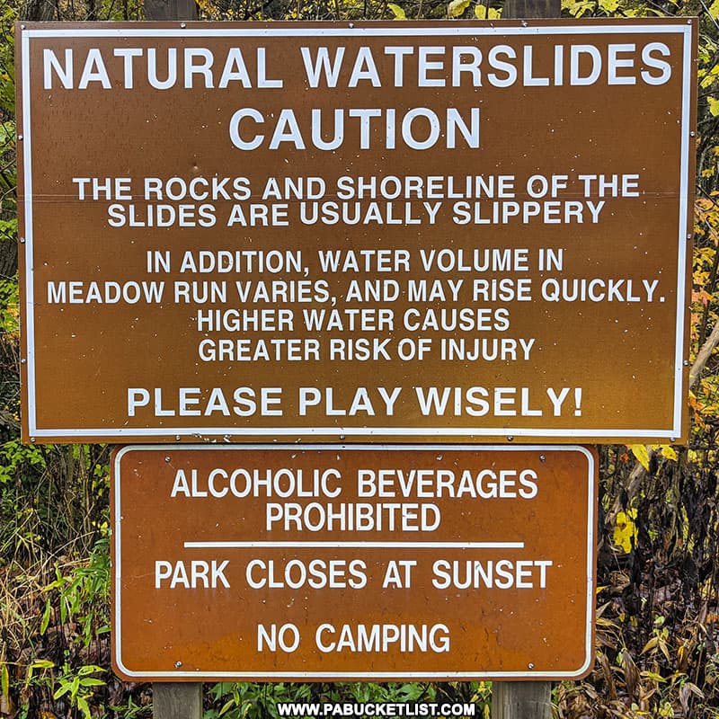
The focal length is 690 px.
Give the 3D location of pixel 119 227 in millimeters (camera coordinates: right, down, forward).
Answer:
(-716, -392, 2051)

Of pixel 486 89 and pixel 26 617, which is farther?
pixel 26 617

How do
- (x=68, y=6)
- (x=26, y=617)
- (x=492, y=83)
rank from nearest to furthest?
(x=492, y=83) < (x=26, y=617) < (x=68, y=6)

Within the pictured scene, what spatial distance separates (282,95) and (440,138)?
19.0 inches

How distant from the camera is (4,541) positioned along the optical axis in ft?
13.3

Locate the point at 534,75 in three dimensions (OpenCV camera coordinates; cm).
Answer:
(51, -83, 201)

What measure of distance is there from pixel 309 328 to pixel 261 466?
45 centimetres

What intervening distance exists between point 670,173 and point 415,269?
80 cm

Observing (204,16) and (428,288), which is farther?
(204,16)

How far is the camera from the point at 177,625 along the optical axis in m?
2.13

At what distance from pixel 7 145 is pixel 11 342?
1.29 metres

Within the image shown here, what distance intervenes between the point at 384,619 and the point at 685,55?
1.92 metres

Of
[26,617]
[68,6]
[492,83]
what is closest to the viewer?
[492,83]

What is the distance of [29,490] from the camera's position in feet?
15.4

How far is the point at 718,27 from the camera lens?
132 inches

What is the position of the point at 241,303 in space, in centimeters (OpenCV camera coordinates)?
(-35, -17, 205)

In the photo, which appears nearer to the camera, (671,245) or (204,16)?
(671,245)

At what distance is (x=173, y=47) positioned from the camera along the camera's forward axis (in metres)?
2.02

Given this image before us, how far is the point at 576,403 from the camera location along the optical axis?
2059 millimetres

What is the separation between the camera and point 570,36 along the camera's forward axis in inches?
78.7

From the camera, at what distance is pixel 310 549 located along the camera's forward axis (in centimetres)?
213

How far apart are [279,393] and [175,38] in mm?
1086

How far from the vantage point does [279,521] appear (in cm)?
212
